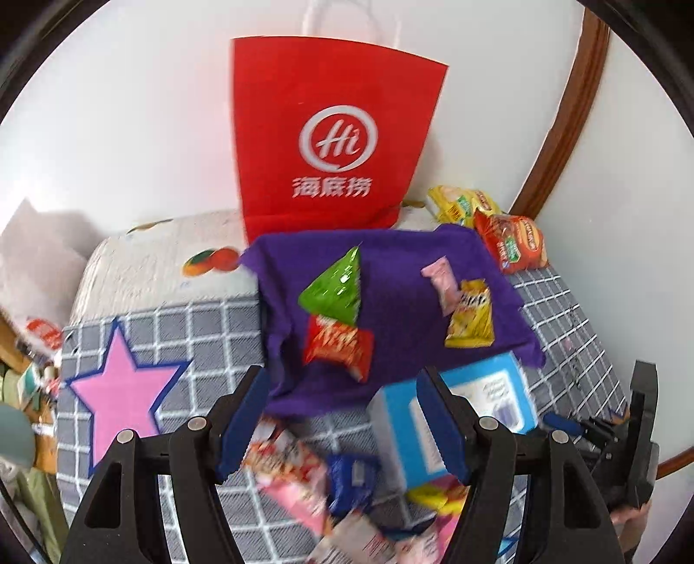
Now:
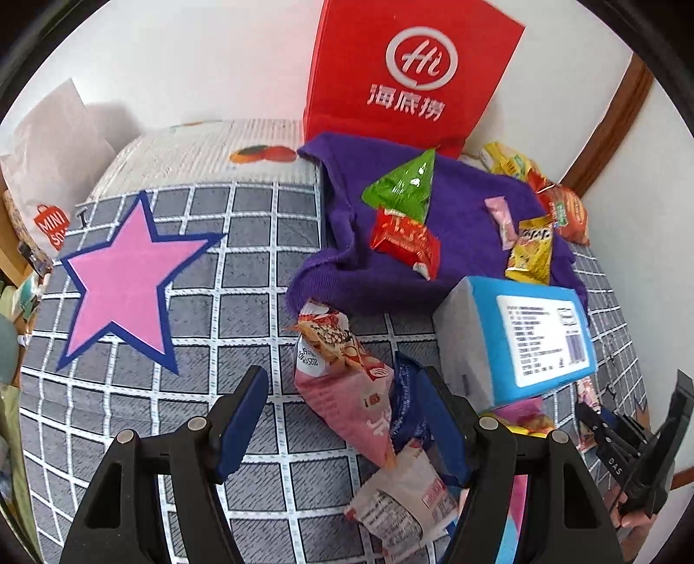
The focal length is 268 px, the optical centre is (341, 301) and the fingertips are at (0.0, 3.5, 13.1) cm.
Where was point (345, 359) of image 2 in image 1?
[281, 477]
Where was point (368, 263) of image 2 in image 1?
[304, 378]
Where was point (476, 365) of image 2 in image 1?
[393, 459]
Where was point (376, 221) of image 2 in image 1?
[309, 334]
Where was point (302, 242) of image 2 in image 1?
[251, 361]
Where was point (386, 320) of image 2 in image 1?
[326, 421]
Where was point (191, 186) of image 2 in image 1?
[155, 312]
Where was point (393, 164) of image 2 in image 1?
[322, 265]
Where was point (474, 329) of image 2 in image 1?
[388, 434]
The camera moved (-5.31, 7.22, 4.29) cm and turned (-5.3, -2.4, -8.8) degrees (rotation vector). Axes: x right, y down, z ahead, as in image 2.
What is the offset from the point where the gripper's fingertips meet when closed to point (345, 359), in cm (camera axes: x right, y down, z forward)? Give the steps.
Match in image 1: (281, 477)
Lens distortion: too large to triangulate
Estimated depth ~ 12.2 cm
Right of the camera = (x - centre x) * depth / focal length = (345 - 341) * 12.2 / 268 = 0.2 cm
Down from the camera = (y - centre y) * depth / focal length = (359 - 301) * 12.2 / 268 = 2.6 cm
From the fingertips = (right, down, depth) - fingertips = (0.2, 2.6, 12.2) - (0.0, 3.5, 13.1) = (0.2, -0.9, -0.9) cm
Between the fingers? yes
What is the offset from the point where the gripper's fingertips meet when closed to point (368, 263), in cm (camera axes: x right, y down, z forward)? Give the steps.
Match in image 1: (304, 378)
Lens distortion: small
Corrected for the turn = (304, 378) rotated by (5.3, 2.4, 8.8) degrees = (307, 346)
Parallax in y = 346 - 263 = 83 px
Pixels from centre = 346 - 301 = 45 px
Depth = (focal length * move down - pixels from centre * move ahead) / parallax = (268 * 7.22 - 45 * 4.29) / 83 = (1934.96 - 193.05) / 83 = 1741.91 / 83 = 21.0 cm
Right of the camera = (x - centre x) * depth / focal length = (368 - 341) * 21.0 / 268 = 2.1 cm
Down from the camera = (y - centre y) * depth / focal length = (263 - 301) * 21.0 / 268 = -3.0 cm
From the fingertips = (right, down, depth) - fingertips = (2.1, -3.0, 21.0) - (0.0, 3.5, 13.1) = (2.1, -6.5, 7.9) cm
Between the fingers? no
